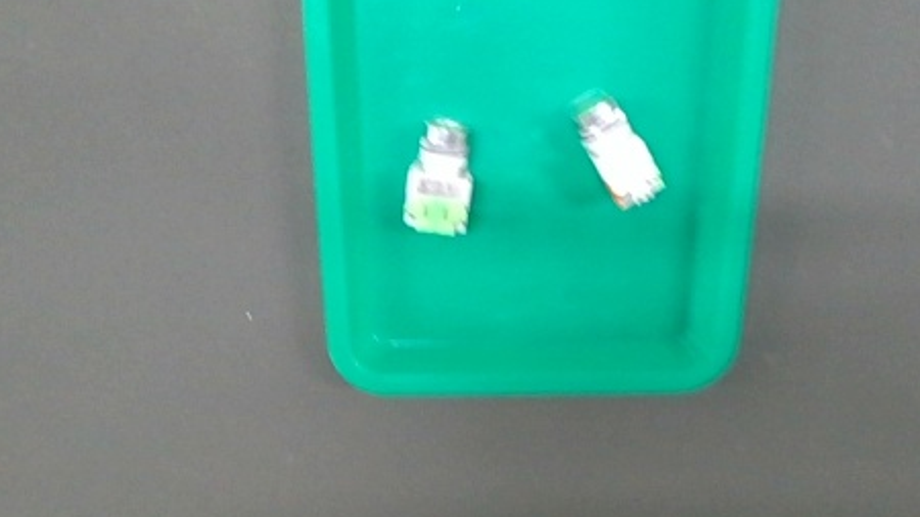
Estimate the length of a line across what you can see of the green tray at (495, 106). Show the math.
True span ≈ 26.3 cm
Endpoints: (311, 106), (765, 106)
Apparent span = 765 - 311 = 454 px
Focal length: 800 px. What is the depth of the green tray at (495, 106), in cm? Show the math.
Depth = focal length × true span / apparent span = 800 × 26.3 / 454 = 46.3 cm
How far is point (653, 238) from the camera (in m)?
0.517
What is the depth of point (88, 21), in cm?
46.0
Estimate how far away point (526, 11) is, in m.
0.467
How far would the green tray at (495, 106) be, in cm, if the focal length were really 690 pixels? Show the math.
Depth = focal length × true span / apparent span = 690 × 26.3 / 454 = 40.0 cm
